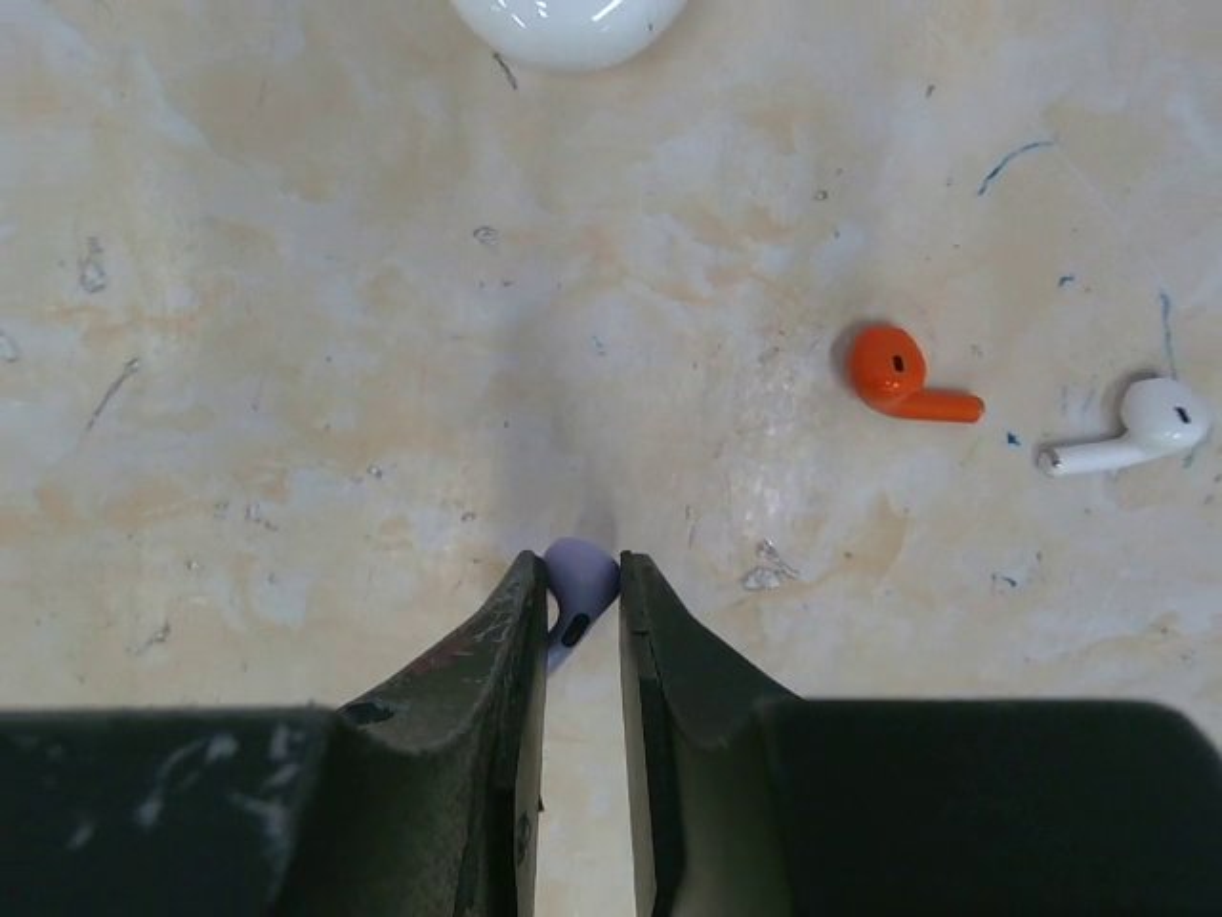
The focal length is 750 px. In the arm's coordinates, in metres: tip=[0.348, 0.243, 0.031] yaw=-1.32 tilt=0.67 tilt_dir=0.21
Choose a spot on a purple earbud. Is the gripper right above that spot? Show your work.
Purple earbud: pixel (579, 577)
Going straight down, the gripper lands at: (592, 566)
Gap right in the image: about -0.003 m
Gap up in the image: about 0.003 m
Image right, in the arm's axes = (cos(yaw), sin(yaw)) = (cos(-1.32), sin(-1.32)) = (0.248, -0.969)
Image up, in the arm's axes = (-sin(yaw), cos(yaw)) = (0.969, 0.248)
Move = gap right * image right + gap up * image up = -0.003 * (0.248, -0.969) + 0.003 * (0.969, 0.248) = (0.002, 0.004) m
New position = tip + move = (0.348, 0.243) + (0.002, 0.004) = (0.350, 0.247) m
Length of the move = sqrt(0.002^2 + 0.004^2) = 0.004 m
Lined up (within 0.02 m)? 0.004 < 0.02, so yes
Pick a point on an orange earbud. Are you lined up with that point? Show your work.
Orange earbud: pixel (902, 375)
Going straight down, the gripper lands at: (592, 566)
Gap right in the image: about 0.061 m
Gap up in the image: about 0.038 m
Image right, in the arm's axes = (cos(yaw), sin(yaw)) = (cos(-1.32), sin(-1.32)) = (0.248, -0.969)
Image up, in the arm's axes = (-sin(yaw), cos(yaw)) = (0.969, 0.248)
Move = gap right * image right + gap up * image up = 0.061 * (0.248, -0.969) + 0.038 * (0.969, 0.248) = (0.052, -0.050) m
New position = tip + move = (0.348, 0.243) + (0.052, -0.050) = (0.400, 0.193) m
Length of the move = sqrt(0.052^2 + (-0.050)^2) = 0.072 m
Lined up (within 0.02 m)? 0.072 >= 0.02, so no
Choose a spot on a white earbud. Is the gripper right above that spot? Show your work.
White earbud: pixel (1137, 425)
Going straight down, the gripper lands at: (592, 566)
Gap right in the image: about 0.118 m
Gap up in the image: about 0.028 m
Image right, in the arm's axes = (cos(yaw), sin(yaw)) = (cos(-1.32), sin(-1.32)) = (0.248, -0.969)
Image up, in the arm's axes = (-sin(yaw), cos(yaw)) = (0.969, 0.248)
Move = gap right * image right + gap up * image up = 0.118 * (0.248, -0.969) + 0.028 * (0.969, 0.248) = (0.056, -0.107) m
New position = tip + move = (0.348, 0.243) + (0.056, -0.107) = (0.404, 0.136) m
Length of the move = sqrt(0.056^2 + (-0.107)^2) = 0.121 m
Lined up (within 0.02 m)? 0.121 >= 0.02, so no
